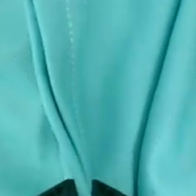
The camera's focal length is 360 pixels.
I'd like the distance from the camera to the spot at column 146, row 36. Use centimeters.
12.7 cm
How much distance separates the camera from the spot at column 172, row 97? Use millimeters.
125 mm
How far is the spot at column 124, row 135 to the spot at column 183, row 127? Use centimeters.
2.1 cm
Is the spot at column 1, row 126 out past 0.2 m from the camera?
no
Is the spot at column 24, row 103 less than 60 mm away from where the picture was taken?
no
